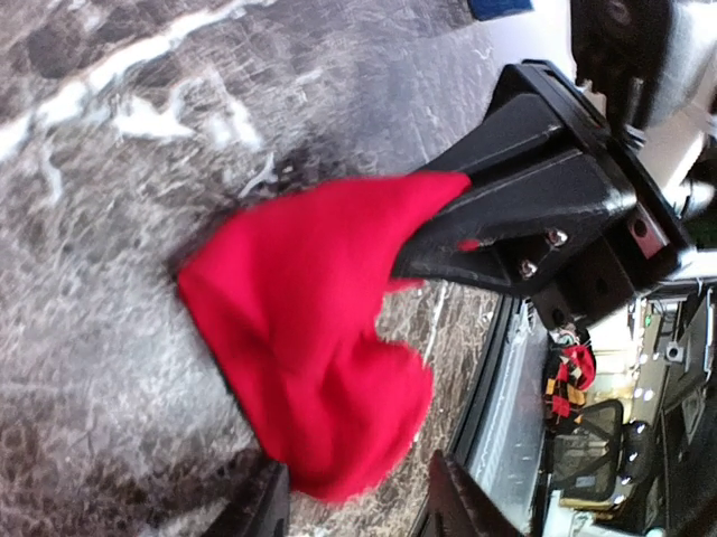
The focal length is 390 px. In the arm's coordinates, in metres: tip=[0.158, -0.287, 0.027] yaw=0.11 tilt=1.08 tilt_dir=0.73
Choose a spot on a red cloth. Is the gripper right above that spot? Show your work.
Red cloth: at (282, 291)
Going straight down, the gripper lands at: (339, 466)
Error right in the picture ≈ -0.019 m
Error up in the picture ≈ 0.046 m
Picture right, in the arm's axes = (cos(yaw), sin(yaw)) = (cos(0.11), sin(0.11)) = (0.994, 0.110)
Picture up, in the arm's axes = (-sin(yaw), cos(yaw)) = (-0.110, 0.994)
Move = error right × picture right + error up × picture up = -0.019 × (0.994, 0.110) + 0.046 × (-0.110, 0.994) = (-0.024, 0.044) m
Goal = tip + move = (0.158, -0.287) + (-0.024, 0.044) = (0.134, -0.243) m
Length of the move = √((-0.024)² + 0.044²) = 0.050 m
Lined up (within 0.02 m)? 0.050 ≥ 0.02, so no
